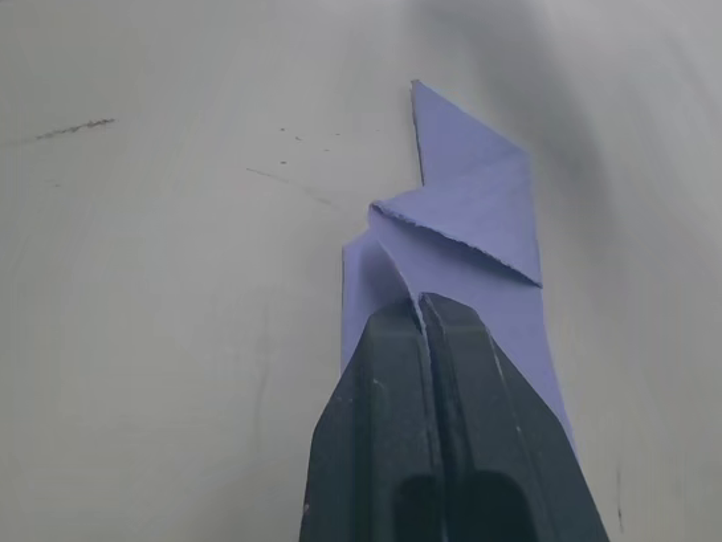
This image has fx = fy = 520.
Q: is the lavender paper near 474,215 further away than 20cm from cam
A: No.
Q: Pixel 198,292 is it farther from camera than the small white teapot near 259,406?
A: I don't see the small white teapot anywhere in the frame.
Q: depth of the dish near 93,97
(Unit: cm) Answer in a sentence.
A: I can't see the dish here.
